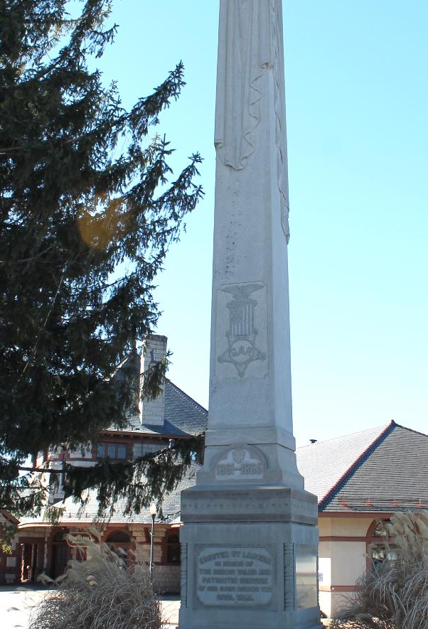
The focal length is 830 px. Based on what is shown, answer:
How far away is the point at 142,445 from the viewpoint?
35.0m

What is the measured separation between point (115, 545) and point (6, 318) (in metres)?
21.4

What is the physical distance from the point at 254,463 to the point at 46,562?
31359 millimetres

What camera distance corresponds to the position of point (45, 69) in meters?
10.8

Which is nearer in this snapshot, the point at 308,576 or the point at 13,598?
the point at 308,576

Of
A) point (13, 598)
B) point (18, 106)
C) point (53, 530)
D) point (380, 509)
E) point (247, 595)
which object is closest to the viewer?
point (247, 595)

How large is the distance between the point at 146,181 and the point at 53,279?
242 cm

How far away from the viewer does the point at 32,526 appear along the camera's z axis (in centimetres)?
3570

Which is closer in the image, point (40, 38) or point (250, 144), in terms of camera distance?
point (250, 144)

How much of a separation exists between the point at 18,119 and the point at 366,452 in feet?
64.3

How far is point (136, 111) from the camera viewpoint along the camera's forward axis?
12.0 meters

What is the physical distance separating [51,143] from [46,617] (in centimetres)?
514

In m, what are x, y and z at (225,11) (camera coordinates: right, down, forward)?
(0.12, -3.17, 8.74)

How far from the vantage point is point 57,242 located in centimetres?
1055

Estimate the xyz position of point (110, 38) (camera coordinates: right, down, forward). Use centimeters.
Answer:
(-148, -395, 1201)

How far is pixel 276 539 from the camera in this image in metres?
6.90

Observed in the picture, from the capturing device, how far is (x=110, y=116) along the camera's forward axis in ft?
38.6

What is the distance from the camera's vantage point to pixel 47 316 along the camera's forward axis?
10.5 meters

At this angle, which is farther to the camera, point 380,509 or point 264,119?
point 380,509

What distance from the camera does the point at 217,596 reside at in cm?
695

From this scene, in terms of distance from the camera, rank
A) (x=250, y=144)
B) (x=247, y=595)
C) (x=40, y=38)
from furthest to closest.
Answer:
(x=40, y=38)
(x=250, y=144)
(x=247, y=595)

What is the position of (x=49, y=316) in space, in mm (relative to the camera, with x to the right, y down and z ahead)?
(-2108, 29, 10710)

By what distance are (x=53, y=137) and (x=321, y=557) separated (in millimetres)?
17021
